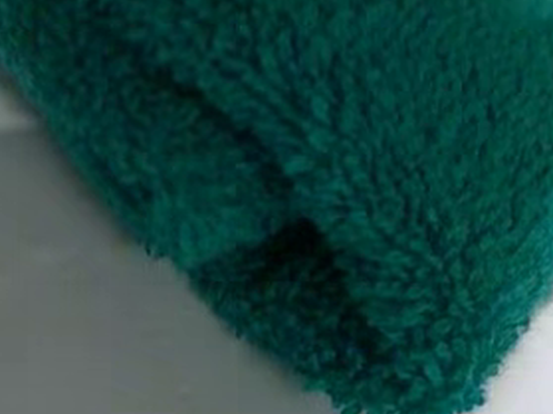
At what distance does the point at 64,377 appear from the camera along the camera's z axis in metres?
0.10

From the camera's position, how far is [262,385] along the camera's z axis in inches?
4.49

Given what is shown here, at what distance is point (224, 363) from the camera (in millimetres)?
114

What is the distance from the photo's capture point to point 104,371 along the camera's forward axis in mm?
105

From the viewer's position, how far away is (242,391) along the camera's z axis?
0.367 feet

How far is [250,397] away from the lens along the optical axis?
0.11m

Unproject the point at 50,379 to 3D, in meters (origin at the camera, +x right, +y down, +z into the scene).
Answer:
(-0.027, 0.021, 0.102)

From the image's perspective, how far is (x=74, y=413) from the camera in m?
0.10

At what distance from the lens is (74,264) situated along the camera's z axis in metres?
0.12

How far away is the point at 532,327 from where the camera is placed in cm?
15.1
